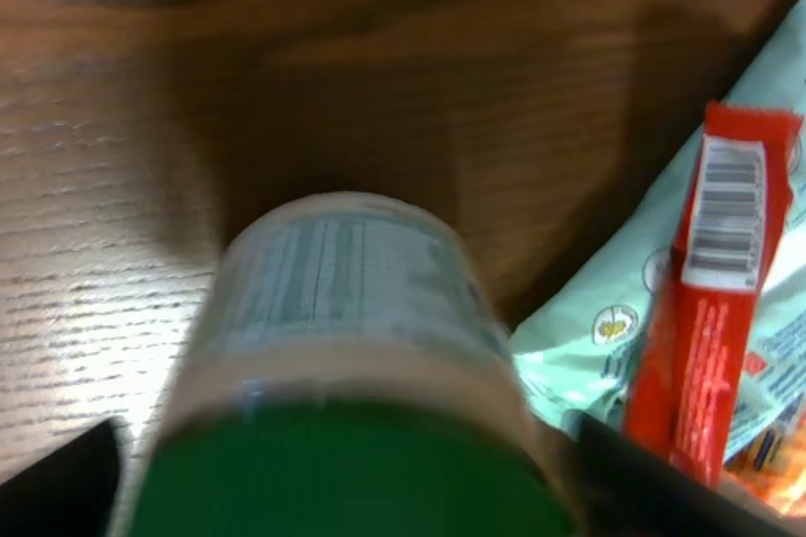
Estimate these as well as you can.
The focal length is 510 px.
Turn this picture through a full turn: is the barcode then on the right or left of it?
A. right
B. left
A
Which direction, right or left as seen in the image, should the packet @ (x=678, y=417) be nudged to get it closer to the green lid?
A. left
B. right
A
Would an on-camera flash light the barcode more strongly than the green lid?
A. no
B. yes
A
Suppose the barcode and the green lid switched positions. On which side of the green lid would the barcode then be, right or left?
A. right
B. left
B
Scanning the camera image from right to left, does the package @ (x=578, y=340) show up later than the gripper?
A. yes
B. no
B
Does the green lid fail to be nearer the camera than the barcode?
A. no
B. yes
A
